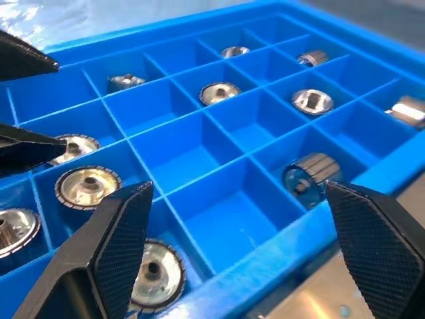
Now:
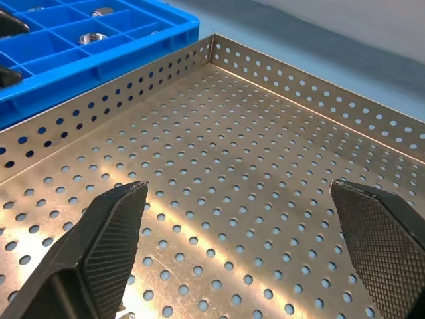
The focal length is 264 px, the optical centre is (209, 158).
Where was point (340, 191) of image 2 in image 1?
on the gripper
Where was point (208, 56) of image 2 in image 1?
out of view
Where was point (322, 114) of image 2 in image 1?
out of view
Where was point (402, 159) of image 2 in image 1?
out of view
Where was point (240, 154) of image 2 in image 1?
out of view
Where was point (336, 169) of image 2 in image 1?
out of view
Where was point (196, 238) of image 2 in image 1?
out of view
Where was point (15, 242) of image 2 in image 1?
out of view
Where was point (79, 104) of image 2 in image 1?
hidden
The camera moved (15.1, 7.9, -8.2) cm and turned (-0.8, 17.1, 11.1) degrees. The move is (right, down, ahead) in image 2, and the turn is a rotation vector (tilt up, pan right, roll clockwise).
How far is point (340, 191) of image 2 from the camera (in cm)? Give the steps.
Same point in image 1: it moves with the camera, so can't triangulate
Depth ≈ 9.6 cm
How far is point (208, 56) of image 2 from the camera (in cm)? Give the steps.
Same point in image 1: out of view, so can't triangulate
Depth ≈ 39.2 cm
